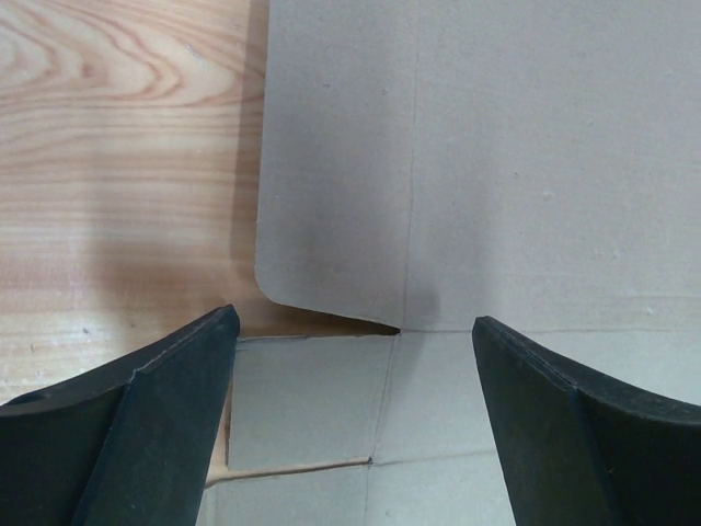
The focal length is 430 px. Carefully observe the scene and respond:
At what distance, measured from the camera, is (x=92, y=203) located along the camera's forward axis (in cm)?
13.7

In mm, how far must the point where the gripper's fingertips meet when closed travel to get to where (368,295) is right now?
18

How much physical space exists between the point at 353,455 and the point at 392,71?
0.152m

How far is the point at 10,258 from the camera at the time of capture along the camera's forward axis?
0.430 ft

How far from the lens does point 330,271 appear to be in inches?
6.26

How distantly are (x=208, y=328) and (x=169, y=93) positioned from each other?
0.080 m

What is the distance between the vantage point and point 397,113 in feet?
0.542

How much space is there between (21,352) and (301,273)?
9.3 centimetres

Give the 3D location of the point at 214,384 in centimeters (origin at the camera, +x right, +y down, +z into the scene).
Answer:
(-4.2, 3.4, 12.5)

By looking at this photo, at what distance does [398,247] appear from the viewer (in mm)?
168

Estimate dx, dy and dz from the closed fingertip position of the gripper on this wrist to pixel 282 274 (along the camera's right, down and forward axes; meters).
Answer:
(-0.026, -0.016, 0.004)

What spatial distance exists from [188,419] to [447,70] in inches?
6.10

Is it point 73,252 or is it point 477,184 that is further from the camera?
point 477,184

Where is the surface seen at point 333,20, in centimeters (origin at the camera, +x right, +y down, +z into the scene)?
(-0.9, -9.0, 15.5)

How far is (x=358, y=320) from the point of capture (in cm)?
16.8

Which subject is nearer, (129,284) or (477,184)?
(129,284)

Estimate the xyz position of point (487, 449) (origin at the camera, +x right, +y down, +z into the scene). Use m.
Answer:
(0.059, 0.082, 0.191)

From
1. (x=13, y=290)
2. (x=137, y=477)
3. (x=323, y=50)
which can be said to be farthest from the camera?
(x=323, y=50)

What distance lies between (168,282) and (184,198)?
0.029 metres

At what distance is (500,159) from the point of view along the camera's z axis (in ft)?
0.596

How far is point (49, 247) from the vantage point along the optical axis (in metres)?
0.134

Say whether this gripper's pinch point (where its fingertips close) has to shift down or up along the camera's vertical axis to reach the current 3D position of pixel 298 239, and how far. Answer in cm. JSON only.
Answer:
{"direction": "up", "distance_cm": 2.8}

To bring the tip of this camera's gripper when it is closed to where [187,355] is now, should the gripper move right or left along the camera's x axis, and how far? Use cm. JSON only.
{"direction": "left", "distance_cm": 4.2}

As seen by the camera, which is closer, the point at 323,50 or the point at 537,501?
the point at 537,501

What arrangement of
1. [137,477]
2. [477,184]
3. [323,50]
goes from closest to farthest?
[137,477], [323,50], [477,184]

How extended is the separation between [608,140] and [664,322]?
0.104m

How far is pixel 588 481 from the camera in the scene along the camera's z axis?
7.4 centimetres
